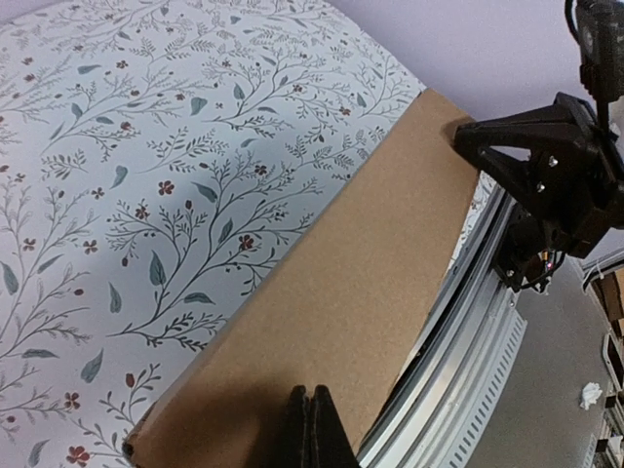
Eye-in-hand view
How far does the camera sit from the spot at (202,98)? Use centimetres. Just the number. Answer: 36.8
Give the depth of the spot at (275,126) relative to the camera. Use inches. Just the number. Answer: 15.5
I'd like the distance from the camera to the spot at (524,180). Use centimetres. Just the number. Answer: 18.7
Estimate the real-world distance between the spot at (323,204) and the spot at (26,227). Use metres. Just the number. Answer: 0.309
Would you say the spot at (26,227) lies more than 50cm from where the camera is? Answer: No.
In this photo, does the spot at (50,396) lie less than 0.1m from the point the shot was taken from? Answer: No.
